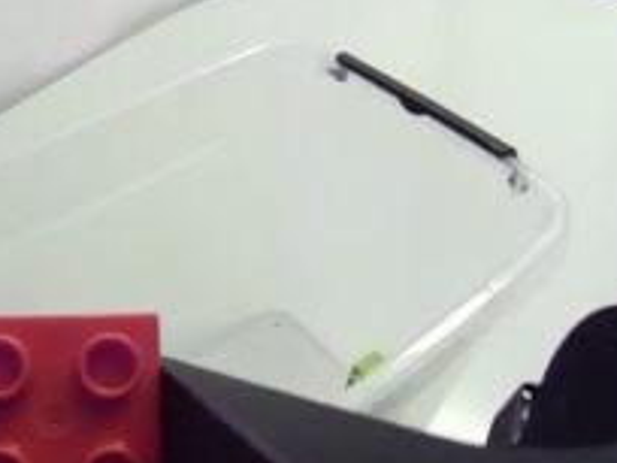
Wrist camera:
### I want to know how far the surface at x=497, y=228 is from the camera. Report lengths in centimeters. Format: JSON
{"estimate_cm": 29.7}

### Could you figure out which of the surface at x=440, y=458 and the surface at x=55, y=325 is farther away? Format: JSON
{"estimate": "surface at x=55, y=325"}

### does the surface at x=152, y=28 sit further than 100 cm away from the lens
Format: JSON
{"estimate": false}

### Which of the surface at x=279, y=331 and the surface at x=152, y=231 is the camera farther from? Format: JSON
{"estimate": "surface at x=279, y=331"}

